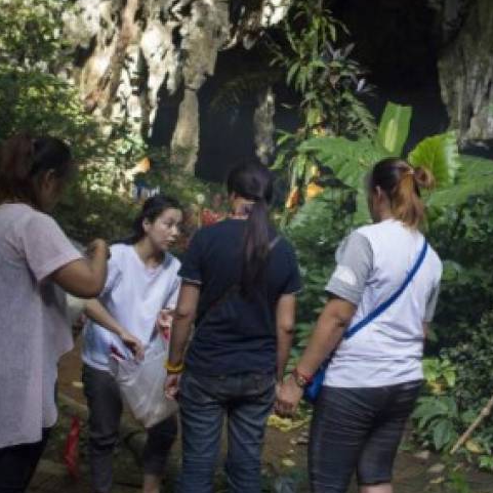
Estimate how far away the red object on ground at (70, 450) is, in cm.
424.2
